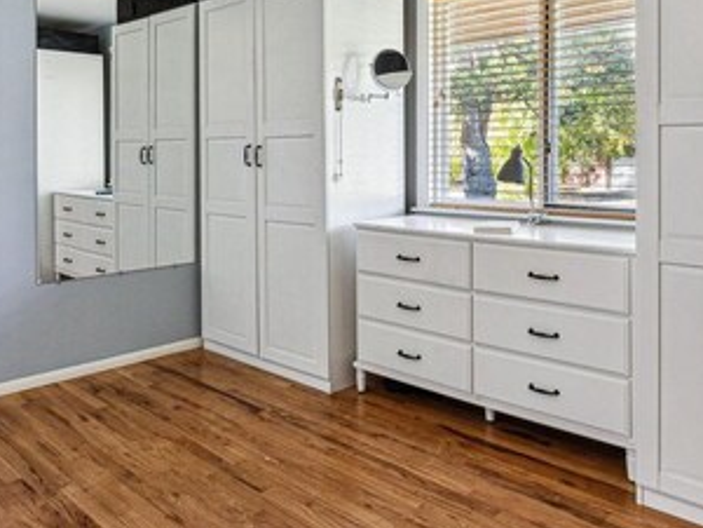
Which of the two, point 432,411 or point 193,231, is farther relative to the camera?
point 193,231

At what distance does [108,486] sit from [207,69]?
7.56ft

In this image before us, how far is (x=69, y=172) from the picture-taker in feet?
11.4

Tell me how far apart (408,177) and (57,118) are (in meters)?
1.85

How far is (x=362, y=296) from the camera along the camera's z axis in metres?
3.42

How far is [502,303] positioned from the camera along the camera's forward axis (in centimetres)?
293

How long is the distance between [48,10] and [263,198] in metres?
1.41

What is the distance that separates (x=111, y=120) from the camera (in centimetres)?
361

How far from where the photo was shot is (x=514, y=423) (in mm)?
3117

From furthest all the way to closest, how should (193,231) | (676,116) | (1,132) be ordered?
(193,231) → (1,132) → (676,116)

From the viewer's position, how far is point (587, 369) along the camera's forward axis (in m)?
2.72

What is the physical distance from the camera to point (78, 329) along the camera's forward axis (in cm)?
364

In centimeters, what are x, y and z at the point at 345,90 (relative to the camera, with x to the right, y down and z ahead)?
(-3, -85, 341)

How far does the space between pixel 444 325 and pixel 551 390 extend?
21.0 inches

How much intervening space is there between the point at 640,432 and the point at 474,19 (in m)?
2.17

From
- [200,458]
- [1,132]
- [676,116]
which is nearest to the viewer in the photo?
[676,116]

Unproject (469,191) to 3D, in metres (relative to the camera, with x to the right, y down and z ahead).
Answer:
(0.61, -0.39, 3.71)

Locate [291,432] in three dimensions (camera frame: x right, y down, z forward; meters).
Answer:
(-0.25, 0.68, 3.00)

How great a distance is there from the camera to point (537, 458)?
110 inches

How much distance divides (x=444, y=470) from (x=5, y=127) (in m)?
2.46

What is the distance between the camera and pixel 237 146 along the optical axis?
378cm

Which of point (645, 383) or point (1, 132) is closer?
point (645, 383)

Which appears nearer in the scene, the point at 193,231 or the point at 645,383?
the point at 645,383
